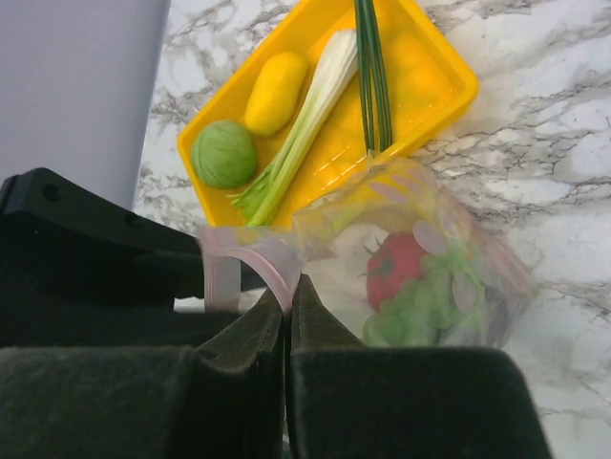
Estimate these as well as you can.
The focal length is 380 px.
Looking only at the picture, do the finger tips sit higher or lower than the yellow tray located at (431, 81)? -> Lower.
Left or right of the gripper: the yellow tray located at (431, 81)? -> right
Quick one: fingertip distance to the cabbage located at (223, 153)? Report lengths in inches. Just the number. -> 15.4
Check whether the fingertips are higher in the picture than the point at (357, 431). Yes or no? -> Yes.
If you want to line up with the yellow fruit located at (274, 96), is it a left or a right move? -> left
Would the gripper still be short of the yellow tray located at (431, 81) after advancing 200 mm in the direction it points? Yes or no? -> Yes.
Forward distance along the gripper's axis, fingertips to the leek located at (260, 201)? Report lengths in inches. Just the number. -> 12.0
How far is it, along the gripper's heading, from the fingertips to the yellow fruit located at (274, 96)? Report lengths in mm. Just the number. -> 379
